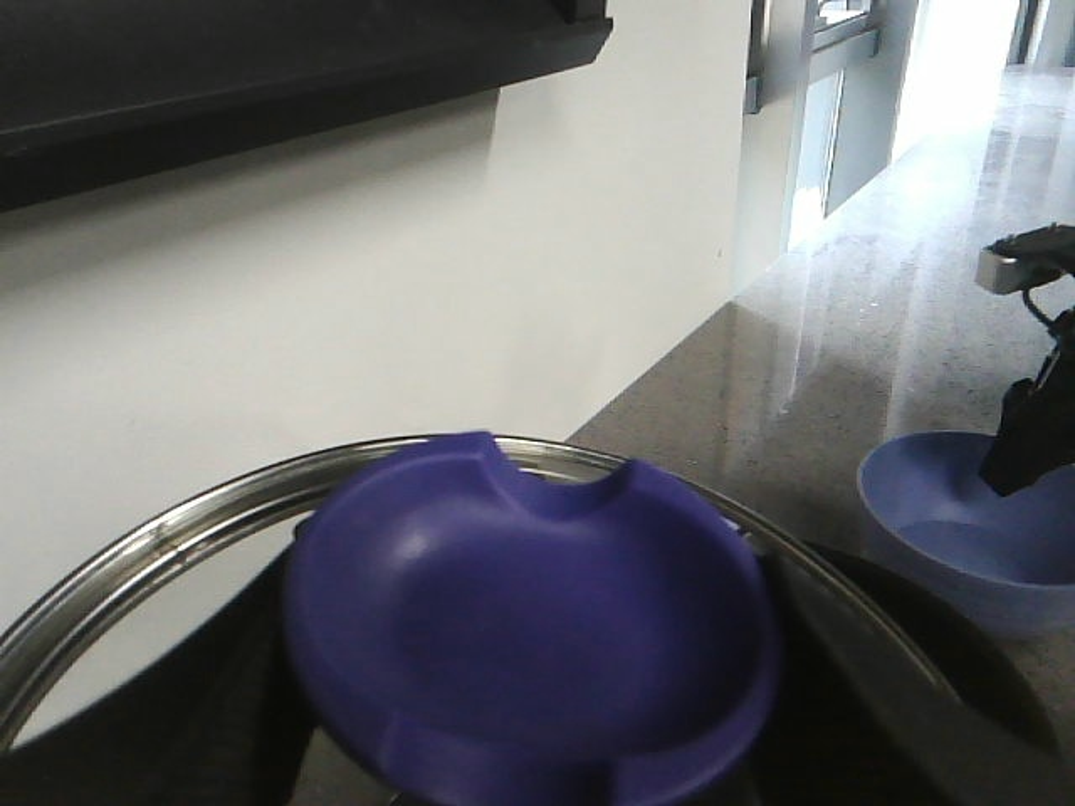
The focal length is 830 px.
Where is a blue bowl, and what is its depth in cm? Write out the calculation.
Pixel: (516, 638)
Endpoints: (284, 619), (773, 619)
Apparent span = 773 - 284 = 489 px
True span: about 5.2 cm
Depth = focal length * true span / apparent span = 830 * 5.2 / 489 = 8.8 cm
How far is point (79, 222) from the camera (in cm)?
30.5
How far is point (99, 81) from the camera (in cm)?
24.3
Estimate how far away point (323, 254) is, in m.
0.405
